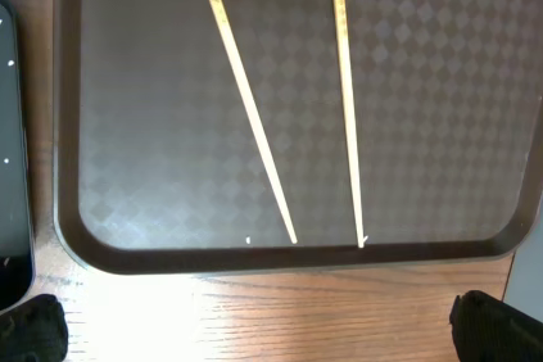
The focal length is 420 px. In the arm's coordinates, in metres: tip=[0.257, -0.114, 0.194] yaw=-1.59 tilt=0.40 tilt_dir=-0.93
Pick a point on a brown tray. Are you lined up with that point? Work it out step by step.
Brown tray: at (467, 5)
Spot straight below the gripper: (160, 157)
Gap right in the image ~ 0.239 m
Gap up in the image ~ 0.111 m
Image right, in the arm's axes = (cos(yaw), sin(yaw)) = (cos(-1.59), sin(-1.59)) = (-0.019, -1.000)
Image up, in the arm's axes = (-sin(yaw), cos(yaw)) = (1.000, -0.019)
Move = gap right * image right + gap up * image up = 0.239 * (-0.019, -1.000) + 0.111 * (1.000, -0.019) = (0.106, -0.241) m
Goal = tip + move = (0.257, -0.114) + (0.106, -0.241) = (0.363, -0.355) m
Length of the move = sqrt(0.106**2 + (-0.241)**2) = 0.263 m
Lined up (within 0.02 m)? 0.263 >= 0.02, so no
